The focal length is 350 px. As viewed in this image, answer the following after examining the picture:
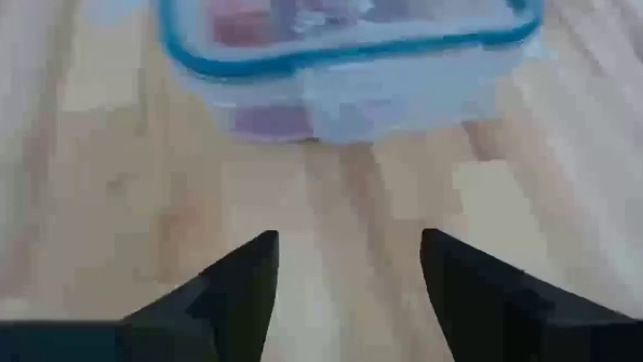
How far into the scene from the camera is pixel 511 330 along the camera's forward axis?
6.4 centimetres

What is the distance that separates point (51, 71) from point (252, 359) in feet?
0.736

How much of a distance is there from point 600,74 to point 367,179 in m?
0.231

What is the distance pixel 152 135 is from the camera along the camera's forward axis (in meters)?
0.199

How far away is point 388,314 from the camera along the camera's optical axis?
0.168 m

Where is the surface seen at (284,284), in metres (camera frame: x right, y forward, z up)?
(-0.018, 0.169, -0.050)

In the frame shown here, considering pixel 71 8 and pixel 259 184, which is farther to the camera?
pixel 71 8

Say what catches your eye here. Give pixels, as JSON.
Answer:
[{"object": "tub", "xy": [344, 55]}]

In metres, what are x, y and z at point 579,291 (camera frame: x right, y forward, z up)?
(0.141, 0.188, -0.060)

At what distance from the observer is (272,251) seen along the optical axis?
9.2 cm

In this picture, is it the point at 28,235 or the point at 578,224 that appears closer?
the point at 28,235

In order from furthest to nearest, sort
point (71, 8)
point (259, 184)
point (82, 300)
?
point (71, 8) > point (259, 184) > point (82, 300)

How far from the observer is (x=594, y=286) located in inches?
7.49

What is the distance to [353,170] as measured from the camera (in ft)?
0.676

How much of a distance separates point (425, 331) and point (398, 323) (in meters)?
0.014

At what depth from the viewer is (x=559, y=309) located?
60 mm

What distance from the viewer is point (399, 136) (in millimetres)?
223

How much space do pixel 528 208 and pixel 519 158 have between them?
1.43 inches
